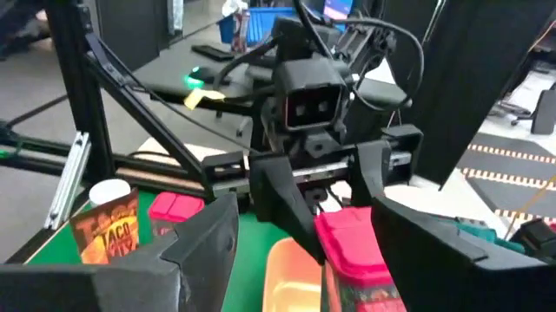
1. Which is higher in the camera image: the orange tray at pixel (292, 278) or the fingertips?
the fingertips
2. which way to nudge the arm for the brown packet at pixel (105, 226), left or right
left
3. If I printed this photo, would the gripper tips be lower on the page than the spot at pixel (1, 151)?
yes
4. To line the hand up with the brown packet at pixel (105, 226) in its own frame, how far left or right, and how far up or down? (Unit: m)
0.214 metres left and 0.130 metres down
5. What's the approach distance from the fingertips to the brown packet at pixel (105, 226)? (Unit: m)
0.175 metres
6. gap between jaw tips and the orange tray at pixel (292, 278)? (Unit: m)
0.320 metres
